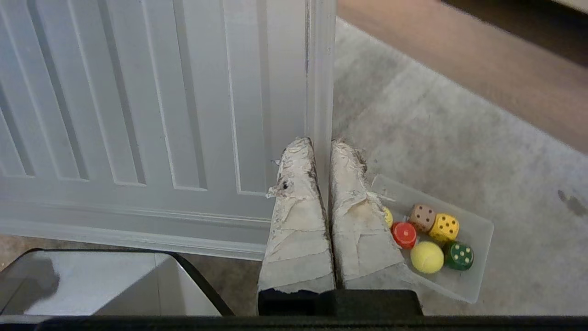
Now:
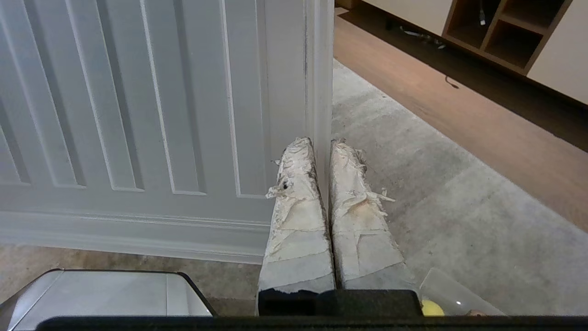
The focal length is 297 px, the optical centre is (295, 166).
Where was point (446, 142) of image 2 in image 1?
[380, 47]
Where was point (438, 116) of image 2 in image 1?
[370, 20]
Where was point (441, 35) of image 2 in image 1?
out of view
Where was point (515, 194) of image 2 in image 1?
[448, 88]
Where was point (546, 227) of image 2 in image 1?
[476, 115]
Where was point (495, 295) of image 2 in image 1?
[435, 186]
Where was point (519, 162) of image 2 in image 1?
[451, 55]
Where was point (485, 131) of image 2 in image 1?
[417, 28]
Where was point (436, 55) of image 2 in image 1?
out of view
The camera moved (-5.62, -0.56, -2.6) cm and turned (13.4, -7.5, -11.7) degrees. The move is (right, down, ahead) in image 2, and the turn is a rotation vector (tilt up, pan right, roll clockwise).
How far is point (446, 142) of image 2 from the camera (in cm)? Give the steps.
Match in image 1: (380, 47)
Lens distortion: small
With the camera's turn undone = (380, 47) rotated by (-13.4, 7.5, 11.7) degrees = (433, 141)
Parallax in x = 433 − 446 = -13 px
Pixels from centre = 433 − 295 = 138 px
Depth = (focal length × move right − pixels from centre × move ahead) / parallax = (297 × (-5.62) − 138 × (-2.6)) / (-13) = (-1669.14 − (-358.8)) / (-13) = -1310.34 / (-13) = 100.8 cm
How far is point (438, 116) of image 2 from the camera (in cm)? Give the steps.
Match in image 1: (370, 20)
Lens distortion: small
With the camera's turn undone = (370, 20) rotated by (-13.4, 7.5, 11.7) degrees = (426, 115)
Parallax in x = 426 − 438 = -12 px
Pixels from centre = 426 − 295 = 131 px
Depth = (focal length × move right − pixels from centre × move ahead) / parallax = (297 × (-5.62) − 131 × (-2.6)) / (-12) = (-1669.14 − (-340.6)) / (-12) = -1328.54 / (-12) = 110.7 cm
